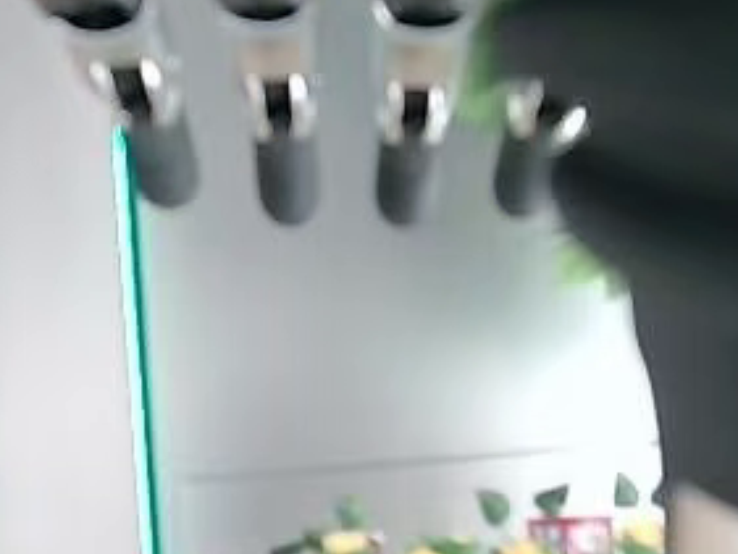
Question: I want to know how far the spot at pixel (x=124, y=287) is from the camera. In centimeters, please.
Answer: 199.6 cm.

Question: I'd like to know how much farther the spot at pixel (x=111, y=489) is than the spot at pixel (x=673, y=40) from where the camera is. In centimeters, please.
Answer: 173.7 cm.

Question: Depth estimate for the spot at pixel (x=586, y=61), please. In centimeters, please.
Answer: 7.2 cm.

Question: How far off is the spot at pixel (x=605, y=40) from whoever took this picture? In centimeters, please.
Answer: 7.0 cm.

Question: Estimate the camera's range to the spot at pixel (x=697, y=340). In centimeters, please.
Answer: 7.6 cm.

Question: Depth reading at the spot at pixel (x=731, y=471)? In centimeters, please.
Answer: 7.9 cm.

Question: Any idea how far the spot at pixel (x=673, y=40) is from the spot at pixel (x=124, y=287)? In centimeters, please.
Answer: 202.0 cm.

